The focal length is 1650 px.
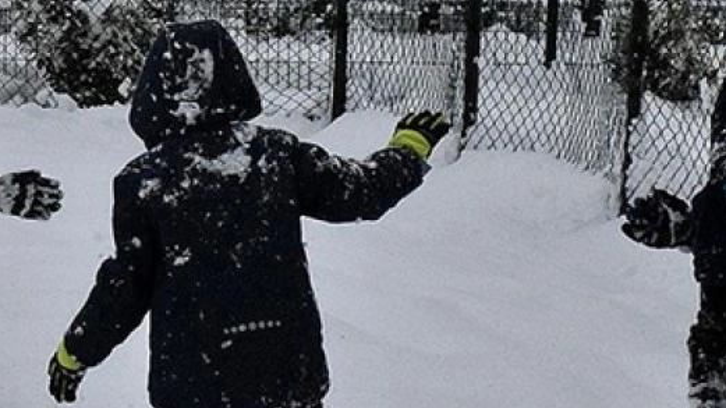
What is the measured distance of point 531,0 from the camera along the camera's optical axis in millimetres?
12338

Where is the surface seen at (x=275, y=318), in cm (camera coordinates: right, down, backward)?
(-19, 25, -358)

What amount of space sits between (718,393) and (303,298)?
1179 millimetres

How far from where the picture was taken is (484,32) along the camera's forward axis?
397 inches

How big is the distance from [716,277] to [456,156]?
4517mm

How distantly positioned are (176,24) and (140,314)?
647 millimetres

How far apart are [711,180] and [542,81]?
550 centimetres

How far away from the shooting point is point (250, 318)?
11.6 ft

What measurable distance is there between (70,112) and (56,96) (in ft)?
1.69

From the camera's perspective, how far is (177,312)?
355cm

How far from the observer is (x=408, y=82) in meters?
9.62

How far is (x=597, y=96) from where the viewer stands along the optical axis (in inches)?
318

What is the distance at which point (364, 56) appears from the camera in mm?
10027

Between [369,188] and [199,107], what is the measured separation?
0.41 metres

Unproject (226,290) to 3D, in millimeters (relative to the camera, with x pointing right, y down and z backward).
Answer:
(-294, 186, -3536)

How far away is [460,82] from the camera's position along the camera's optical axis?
8.86 meters

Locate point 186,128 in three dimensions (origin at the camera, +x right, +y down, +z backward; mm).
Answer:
(-387, -165, -3584)

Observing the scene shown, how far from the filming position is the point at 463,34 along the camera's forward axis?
8.79m
